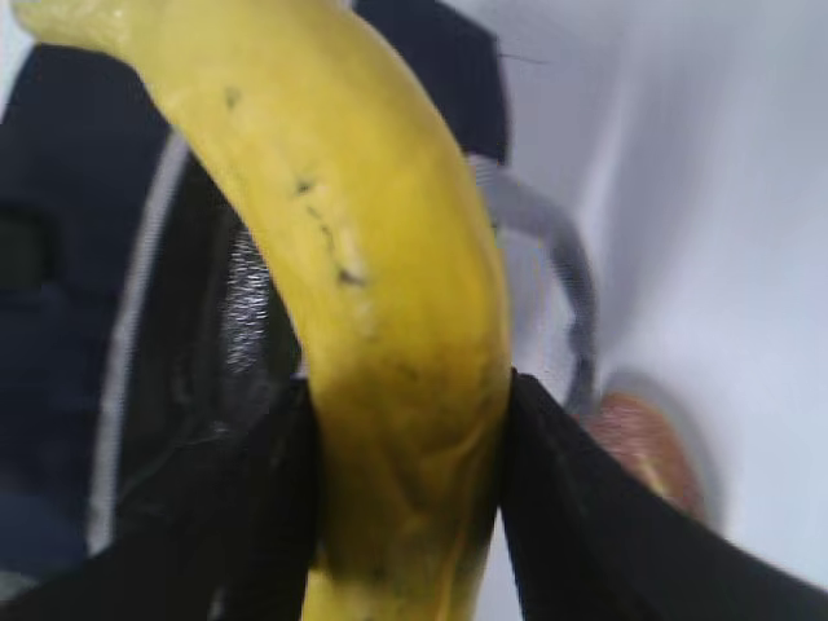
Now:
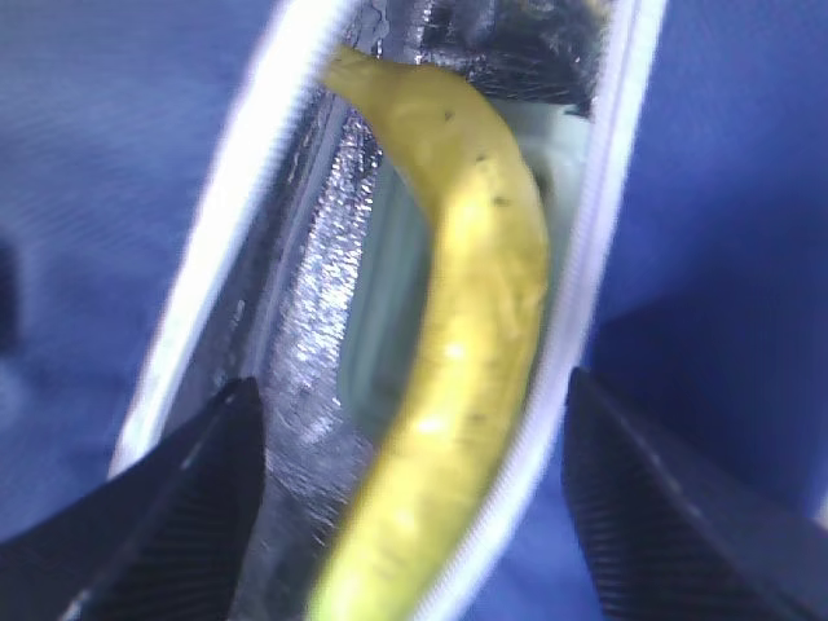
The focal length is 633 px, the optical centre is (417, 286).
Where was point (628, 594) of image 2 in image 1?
on the gripper
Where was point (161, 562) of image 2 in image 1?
on the gripper
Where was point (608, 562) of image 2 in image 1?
on the gripper
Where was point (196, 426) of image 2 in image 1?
on the gripper
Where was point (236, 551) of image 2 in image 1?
on the gripper
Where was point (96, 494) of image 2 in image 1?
on the gripper
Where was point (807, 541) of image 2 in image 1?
on the gripper
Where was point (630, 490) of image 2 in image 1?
on the gripper
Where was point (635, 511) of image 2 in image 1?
on the gripper
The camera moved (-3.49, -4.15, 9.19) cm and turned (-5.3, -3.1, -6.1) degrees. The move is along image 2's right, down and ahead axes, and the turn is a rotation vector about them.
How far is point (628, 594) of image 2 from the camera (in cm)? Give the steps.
Match in image 1: it moves with the camera, so can't triangulate
Depth by eye ≈ 9.1 cm
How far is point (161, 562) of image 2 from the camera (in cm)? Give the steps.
Match in image 1: it moves with the camera, so can't triangulate
Depth by eye ≈ 7.5 cm
